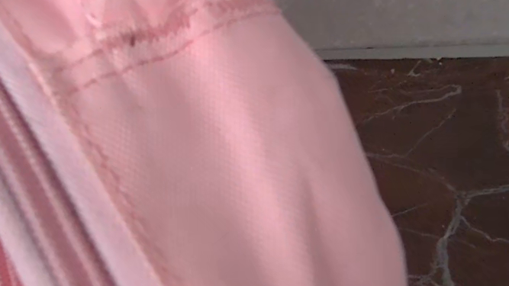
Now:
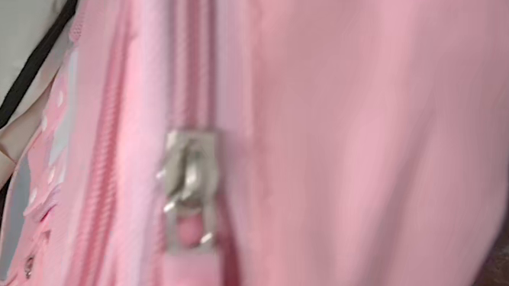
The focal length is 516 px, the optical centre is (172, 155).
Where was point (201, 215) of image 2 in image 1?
moved
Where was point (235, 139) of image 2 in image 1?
moved
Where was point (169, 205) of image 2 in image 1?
moved
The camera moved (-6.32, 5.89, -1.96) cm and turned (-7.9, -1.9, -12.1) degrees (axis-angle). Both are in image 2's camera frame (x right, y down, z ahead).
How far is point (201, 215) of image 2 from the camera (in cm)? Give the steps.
In image 1: it moved, so can't triangulate
Depth ≈ 8.3 cm
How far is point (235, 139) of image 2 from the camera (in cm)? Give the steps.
In image 1: it moved, so can't triangulate
Depth ≈ 8.4 cm
